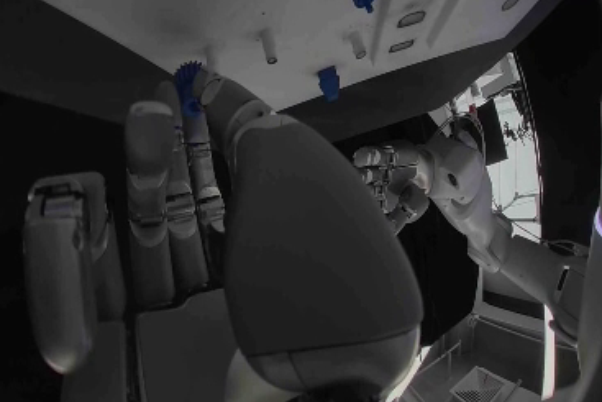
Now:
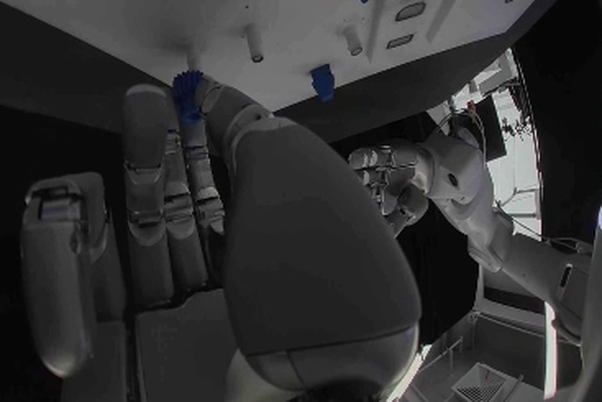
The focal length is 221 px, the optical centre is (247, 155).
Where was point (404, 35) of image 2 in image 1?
[405, 40]
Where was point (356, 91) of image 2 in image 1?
[360, 91]
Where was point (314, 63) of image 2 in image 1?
[320, 64]
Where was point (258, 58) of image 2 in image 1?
[272, 60]
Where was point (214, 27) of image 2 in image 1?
[231, 30]
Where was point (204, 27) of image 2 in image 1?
[223, 30]
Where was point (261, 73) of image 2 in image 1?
[271, 72]
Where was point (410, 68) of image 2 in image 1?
[412, 70]
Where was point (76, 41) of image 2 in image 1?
[102, 39]
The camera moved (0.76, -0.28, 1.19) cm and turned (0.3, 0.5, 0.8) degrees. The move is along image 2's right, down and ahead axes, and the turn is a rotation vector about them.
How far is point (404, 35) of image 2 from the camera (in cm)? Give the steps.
Same point in image 1: (405, 40)
Lens distortion: too large to triangulate
Depth ≈ 14.6 cm
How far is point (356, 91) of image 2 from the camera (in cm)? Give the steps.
Same point in image 1: (360, 91)
Lens distortion: too large to triangulate
Depth ≈ 27.0 cm
